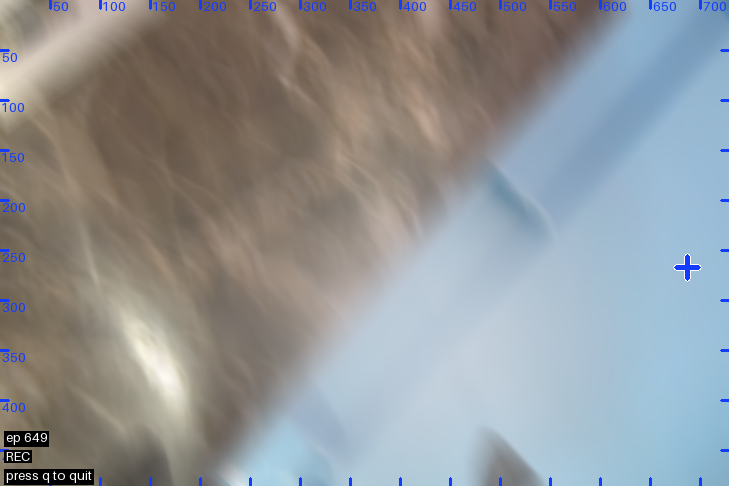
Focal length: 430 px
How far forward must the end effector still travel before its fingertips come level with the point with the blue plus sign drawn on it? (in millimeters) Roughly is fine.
It's 30 millimeters.
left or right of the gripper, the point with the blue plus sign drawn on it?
Should be right.
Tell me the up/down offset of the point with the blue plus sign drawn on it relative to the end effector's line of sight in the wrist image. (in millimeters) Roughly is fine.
Moving 28 millimeters up aligns it.
